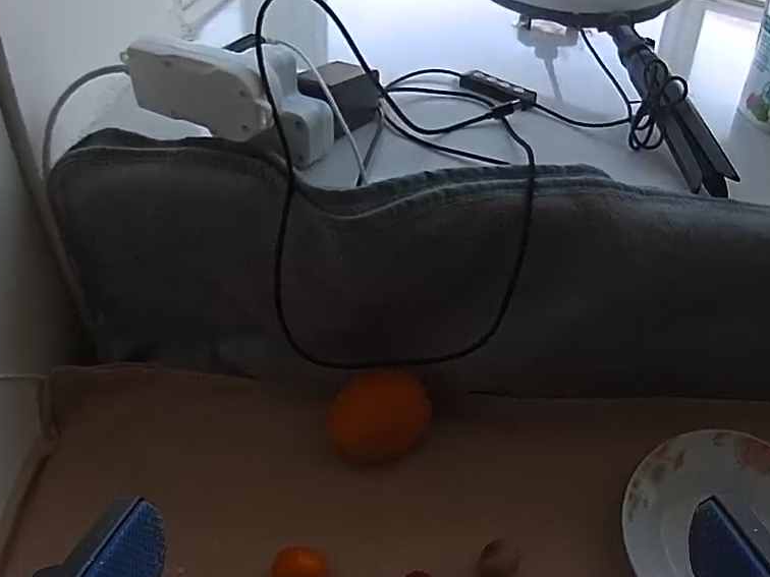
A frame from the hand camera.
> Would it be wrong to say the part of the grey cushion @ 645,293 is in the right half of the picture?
No.
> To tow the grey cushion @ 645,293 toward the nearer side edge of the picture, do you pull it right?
Yes.
